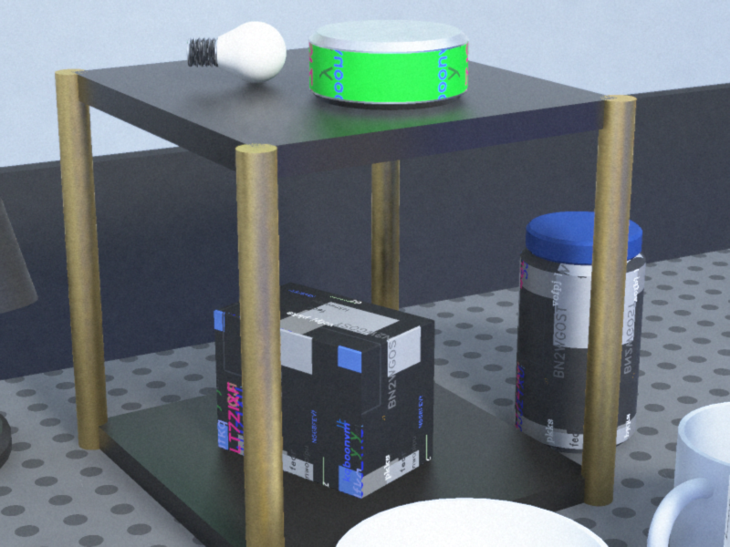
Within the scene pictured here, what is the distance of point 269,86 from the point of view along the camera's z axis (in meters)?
0.830

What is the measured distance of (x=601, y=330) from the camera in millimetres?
831

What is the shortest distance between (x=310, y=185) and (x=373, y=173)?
12.03 inches

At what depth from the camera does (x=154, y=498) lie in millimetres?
871

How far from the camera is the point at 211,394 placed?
3.222 feet

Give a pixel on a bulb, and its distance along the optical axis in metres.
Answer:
(242, 52), 0.818 metres

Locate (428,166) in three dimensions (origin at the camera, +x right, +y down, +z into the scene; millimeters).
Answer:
(58, -98, 1360)

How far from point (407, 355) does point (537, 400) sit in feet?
0.399

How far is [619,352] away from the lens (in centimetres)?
83.8

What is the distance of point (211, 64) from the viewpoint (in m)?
0.833

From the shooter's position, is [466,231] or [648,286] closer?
[648,286]

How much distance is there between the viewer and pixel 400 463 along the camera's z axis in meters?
0.861

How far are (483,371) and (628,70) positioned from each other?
269.8 cm

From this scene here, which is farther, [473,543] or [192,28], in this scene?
[192,28]

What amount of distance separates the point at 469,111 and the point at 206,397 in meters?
0.310

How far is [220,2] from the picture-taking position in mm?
3697

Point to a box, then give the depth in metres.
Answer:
[338, 388], 0.827 metres

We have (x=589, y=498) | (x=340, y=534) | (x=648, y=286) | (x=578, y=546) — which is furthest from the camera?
(x=648, y=286)

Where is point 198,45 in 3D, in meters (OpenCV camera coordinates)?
(-0.093, -0.127, 0.829)
